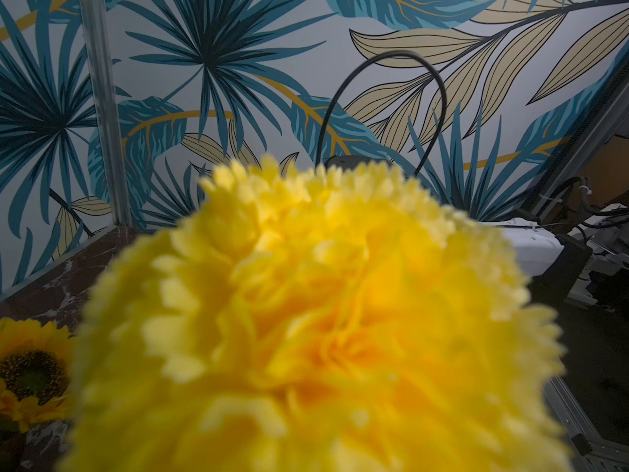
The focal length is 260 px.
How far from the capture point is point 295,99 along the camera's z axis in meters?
0.572

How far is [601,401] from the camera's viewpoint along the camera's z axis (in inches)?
28.78

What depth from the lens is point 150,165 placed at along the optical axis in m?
0.698

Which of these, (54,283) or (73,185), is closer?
(54,283)

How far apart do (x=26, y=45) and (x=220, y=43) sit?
0.352m

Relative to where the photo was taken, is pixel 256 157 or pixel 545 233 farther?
pixel 256 157

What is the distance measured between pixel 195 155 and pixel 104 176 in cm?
27.9

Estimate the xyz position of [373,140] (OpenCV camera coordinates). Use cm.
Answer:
(12.7, -19.8, 59.6)

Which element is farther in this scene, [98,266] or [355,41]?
[98,266]

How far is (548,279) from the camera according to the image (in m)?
0.370

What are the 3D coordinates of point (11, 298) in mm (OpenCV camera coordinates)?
(-618, 120, 489)

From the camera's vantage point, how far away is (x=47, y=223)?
1.872 feet

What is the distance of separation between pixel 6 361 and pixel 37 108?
567mm

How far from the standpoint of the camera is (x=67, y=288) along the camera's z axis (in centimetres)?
54.3

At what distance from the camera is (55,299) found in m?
0.516

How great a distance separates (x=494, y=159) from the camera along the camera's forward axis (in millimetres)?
589

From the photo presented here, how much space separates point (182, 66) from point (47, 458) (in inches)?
27.27

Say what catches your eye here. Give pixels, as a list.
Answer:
- ruffled yellow pompom flower (317, 327)
